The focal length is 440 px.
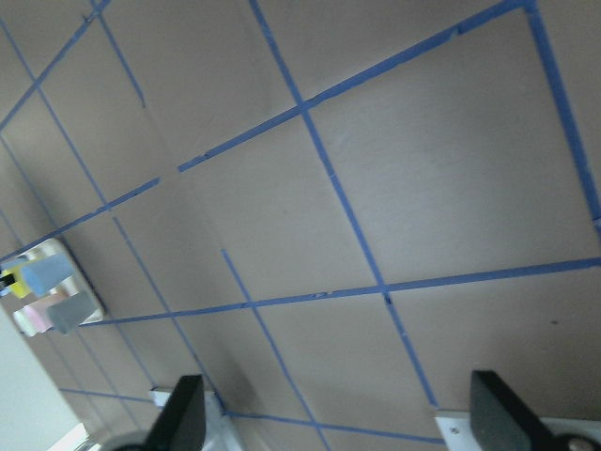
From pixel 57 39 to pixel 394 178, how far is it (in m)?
0.57

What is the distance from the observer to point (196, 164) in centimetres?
62.8

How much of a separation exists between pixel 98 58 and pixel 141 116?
10.6cm

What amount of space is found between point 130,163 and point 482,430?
68.4 cm

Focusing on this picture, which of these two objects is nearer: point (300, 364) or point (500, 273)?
point (500, 273)

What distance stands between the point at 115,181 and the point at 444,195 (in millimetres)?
563

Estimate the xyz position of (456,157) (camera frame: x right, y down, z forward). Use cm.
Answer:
(15.0, -6.6, 42.4)

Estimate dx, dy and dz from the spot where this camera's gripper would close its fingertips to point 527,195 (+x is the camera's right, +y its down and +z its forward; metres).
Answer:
(0.196, -0.085, 0.244)

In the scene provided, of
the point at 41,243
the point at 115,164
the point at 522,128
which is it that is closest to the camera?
the point at 522,128

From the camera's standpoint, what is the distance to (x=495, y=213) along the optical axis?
1.403 ft

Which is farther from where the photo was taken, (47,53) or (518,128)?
(47,53)

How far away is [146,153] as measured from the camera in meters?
0.68

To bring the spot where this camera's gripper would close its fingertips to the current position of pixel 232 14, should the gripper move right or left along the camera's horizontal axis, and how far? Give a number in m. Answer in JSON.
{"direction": "left", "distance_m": 0.090}

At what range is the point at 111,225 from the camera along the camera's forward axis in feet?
2.72

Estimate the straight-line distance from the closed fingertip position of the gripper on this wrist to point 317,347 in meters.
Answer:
0.51

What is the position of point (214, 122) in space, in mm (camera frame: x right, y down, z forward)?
(-115, -135, 574)

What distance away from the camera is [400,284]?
20.69 inches

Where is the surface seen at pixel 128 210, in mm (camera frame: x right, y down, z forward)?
(-309, -26, 774)

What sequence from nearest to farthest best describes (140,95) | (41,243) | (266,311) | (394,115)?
(394,115) < (140,95) < (266,311) < (41,243)

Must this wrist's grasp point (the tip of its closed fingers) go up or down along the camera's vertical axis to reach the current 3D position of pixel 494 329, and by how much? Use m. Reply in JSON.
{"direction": "down", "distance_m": 0.057}

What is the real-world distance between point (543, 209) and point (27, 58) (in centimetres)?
81.6

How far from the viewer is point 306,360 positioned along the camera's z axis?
686 millimetres

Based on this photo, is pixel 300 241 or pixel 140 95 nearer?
pixel 300 241

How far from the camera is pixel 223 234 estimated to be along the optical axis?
66.3 centimetres

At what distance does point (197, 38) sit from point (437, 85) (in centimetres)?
29.7

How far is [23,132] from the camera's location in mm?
856

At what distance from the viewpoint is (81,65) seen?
26.36 inches
